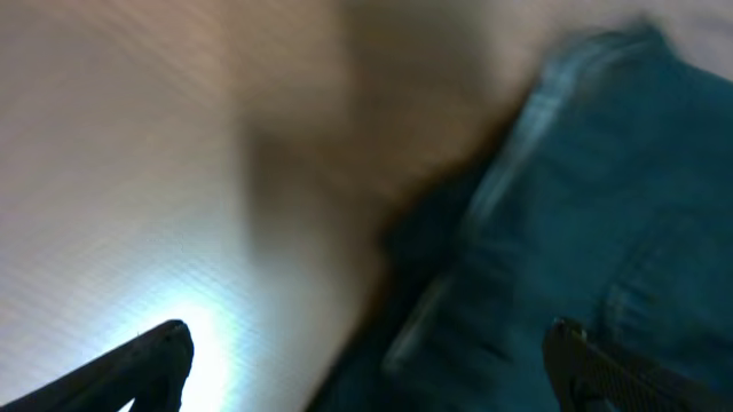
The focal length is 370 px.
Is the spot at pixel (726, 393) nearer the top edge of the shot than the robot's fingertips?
no
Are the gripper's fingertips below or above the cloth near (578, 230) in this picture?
below
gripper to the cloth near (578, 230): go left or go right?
right
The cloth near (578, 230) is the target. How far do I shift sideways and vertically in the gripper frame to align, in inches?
right: 5.5, then down: 2.0
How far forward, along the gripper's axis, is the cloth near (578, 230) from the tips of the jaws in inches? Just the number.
5.8
